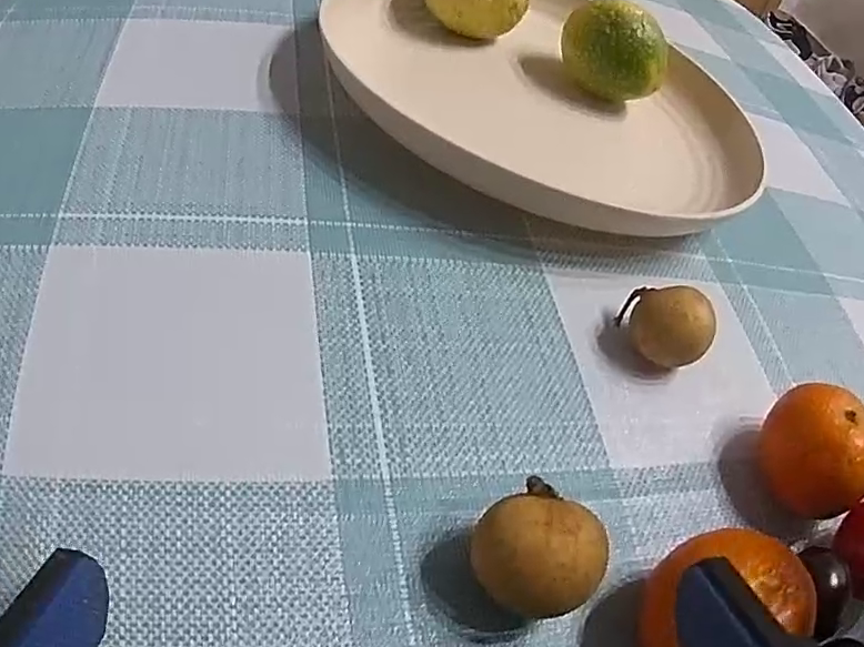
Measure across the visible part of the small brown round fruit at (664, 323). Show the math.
Actual span ≈ 2.5 cm
Endpoints: (662, 286), (668, 372)
Apparent span = sqrt((668 - 662)^2 + (372 - 286)^2) = 86 px
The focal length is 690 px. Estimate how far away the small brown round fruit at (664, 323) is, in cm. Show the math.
Distance from the camera = focal length * actual span / apparent span = 690 * 2.5 / 86 = 20.1 cm
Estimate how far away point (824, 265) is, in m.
0.266
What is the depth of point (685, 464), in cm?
18.0
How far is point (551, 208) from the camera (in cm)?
20.4
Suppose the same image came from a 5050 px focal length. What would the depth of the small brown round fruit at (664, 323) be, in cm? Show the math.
Distance from the camera = focal length * actual span / apparent span = 5050 * 2.5 / 86 = 146.8 cm
